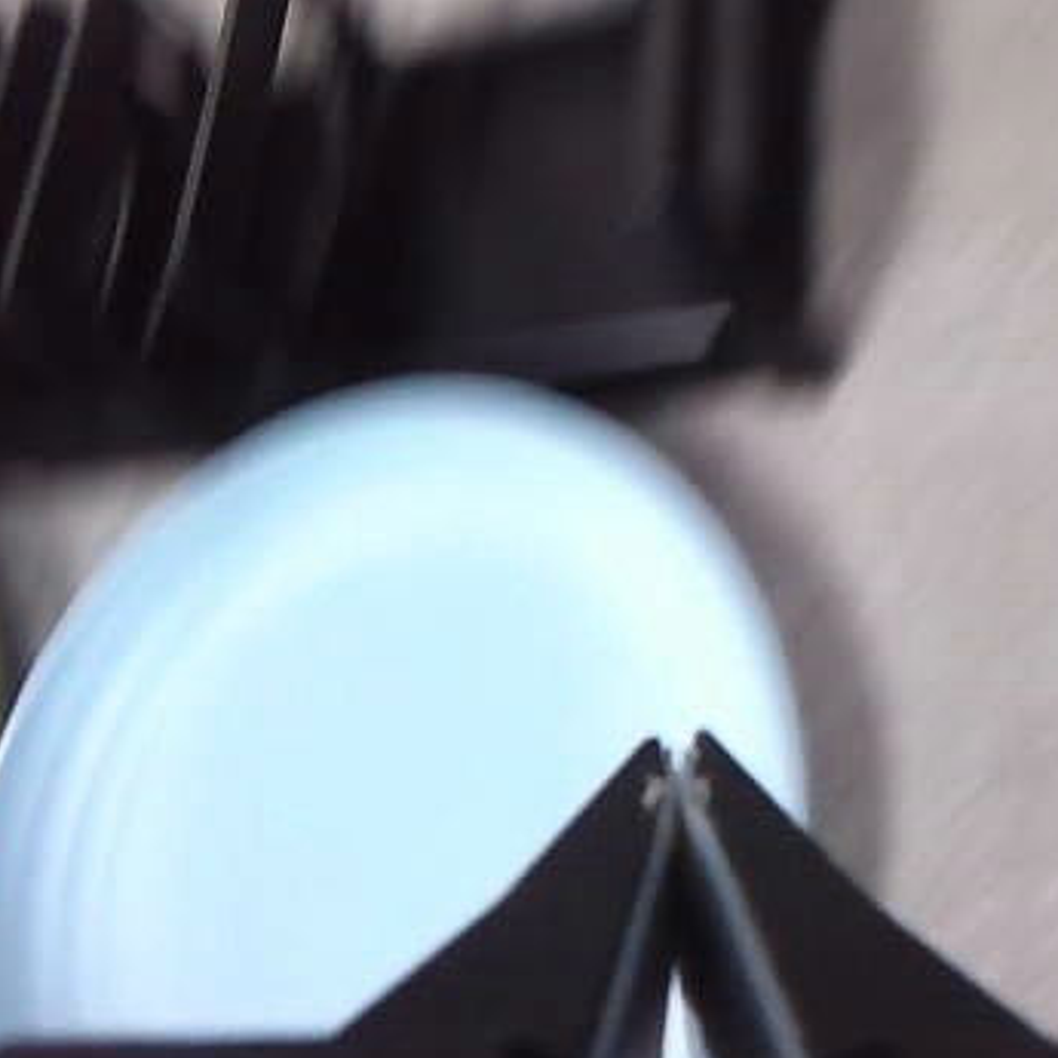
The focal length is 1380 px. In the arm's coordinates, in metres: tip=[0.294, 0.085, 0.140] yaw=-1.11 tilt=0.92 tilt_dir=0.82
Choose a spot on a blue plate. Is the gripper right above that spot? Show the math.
Blue plate: at (338, 691)
Spot straight below the gripper: (985, 966)
Offset right in the image ≈ -0.149 m
Offset up in the image ≈ 0.069 m
Image right, in the arm's axes = (cos(yaw), sin(yaw)) = (cos(-1.11), sin(-1.11)) = (0.445, -0.896)
Image up, in the arm's axes = (-sin(yaw), cos(yaw)) = (0.896, 0.445)
Move = offset right × image right + offset up × image up = -0.149 × (0.445, -0.896) + 0.069 × (0.896, 0.445) = (-0.004, 0.164) m
Target = tip + move = (0.294, 0.085) + (-0.004, 0.164) = (0.290, 0.249) m
Length of the move = √((-0.004)² + 0.164²) = 0.164 m
Lined up (within 0.02 m)? 0.164 ≥ 0.02, so no
